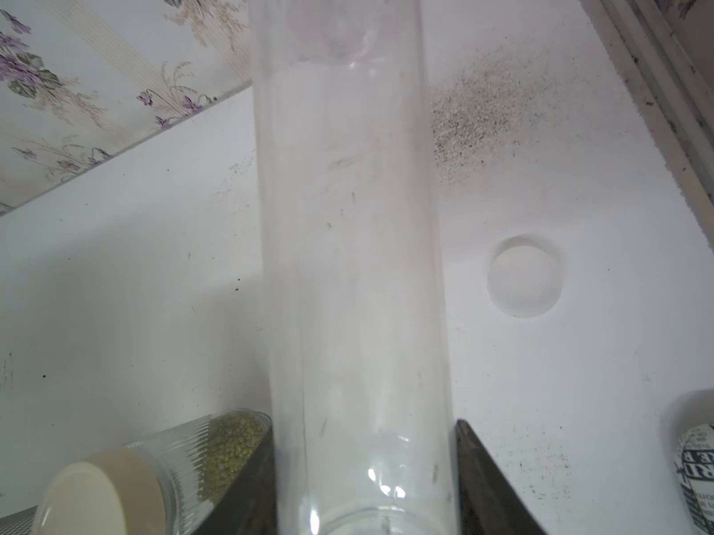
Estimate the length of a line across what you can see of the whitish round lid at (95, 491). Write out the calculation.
Real size ≈ 6.8 cm
Edge pixels: (46, 491), (160, 491)
Size in pixels = 160 − 46 = 114 px
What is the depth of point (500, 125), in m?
0.289
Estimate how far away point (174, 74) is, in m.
0.415
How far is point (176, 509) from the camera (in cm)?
17.4
